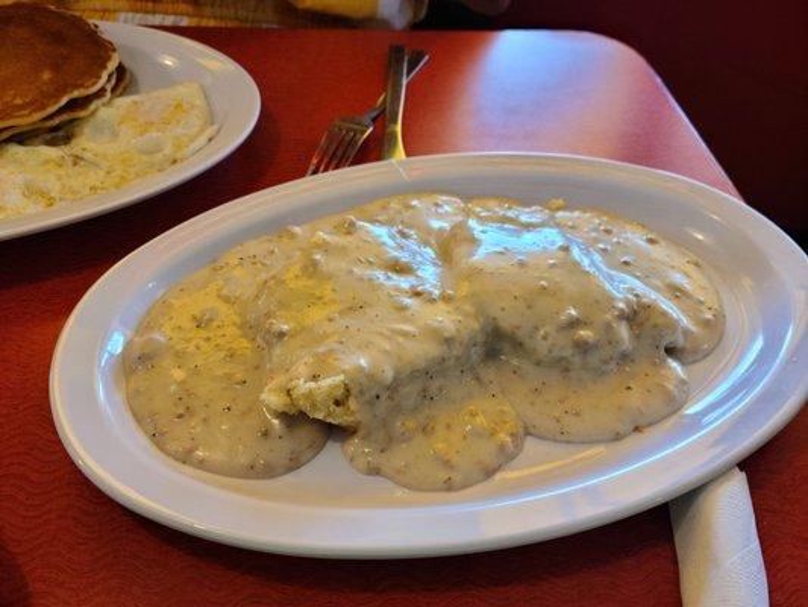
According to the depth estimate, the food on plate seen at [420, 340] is 0.514 m from the camera.
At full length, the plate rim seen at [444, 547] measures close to 0.274 m.
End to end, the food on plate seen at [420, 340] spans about 0.253 m.
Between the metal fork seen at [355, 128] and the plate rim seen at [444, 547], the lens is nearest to the plate rim.
